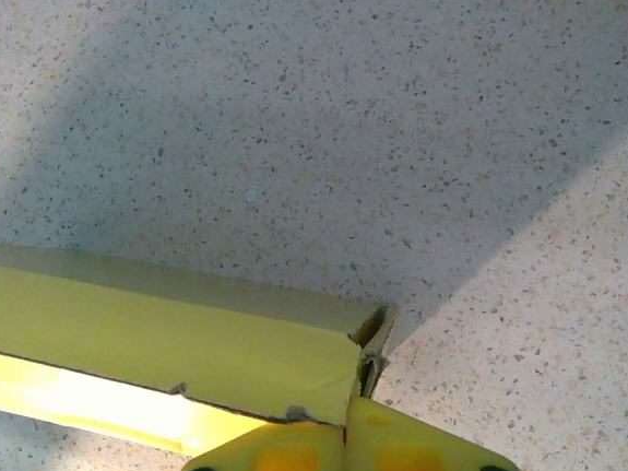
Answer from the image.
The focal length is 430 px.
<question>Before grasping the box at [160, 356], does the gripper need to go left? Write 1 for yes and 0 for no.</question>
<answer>1</answer>
